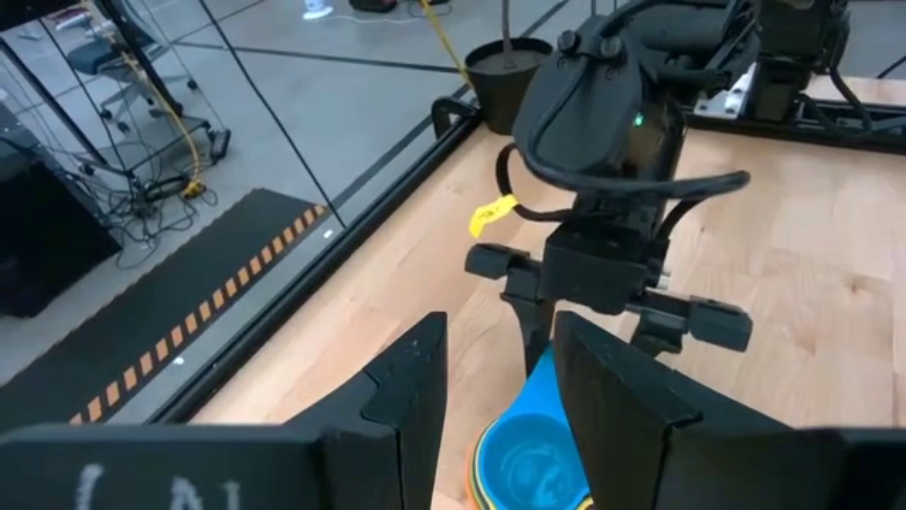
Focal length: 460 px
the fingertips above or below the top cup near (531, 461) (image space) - above
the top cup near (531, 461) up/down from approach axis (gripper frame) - 16.5 centimeters down
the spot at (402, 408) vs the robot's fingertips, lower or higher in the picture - lower
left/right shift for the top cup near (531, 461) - 3.7 centimeters right
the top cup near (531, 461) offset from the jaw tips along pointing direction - 13.3 centimeters
